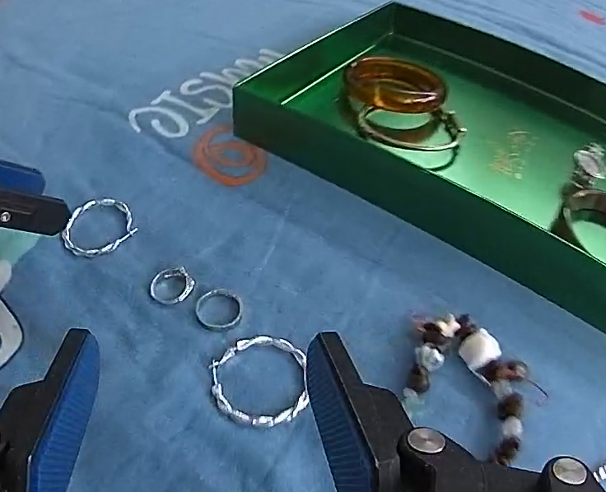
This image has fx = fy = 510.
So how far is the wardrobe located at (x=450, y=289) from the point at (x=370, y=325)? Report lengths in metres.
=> wardrobe not visible
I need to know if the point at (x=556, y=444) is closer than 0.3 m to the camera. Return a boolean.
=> true
